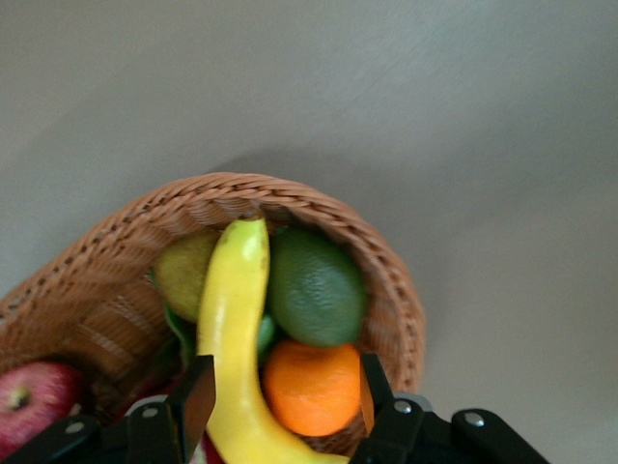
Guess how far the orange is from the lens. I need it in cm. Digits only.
24.4

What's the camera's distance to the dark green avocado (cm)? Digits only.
23.0

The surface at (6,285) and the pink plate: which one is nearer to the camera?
Pink plate not found

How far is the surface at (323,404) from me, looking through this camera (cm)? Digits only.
24.1

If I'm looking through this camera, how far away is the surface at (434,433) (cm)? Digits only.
10.6

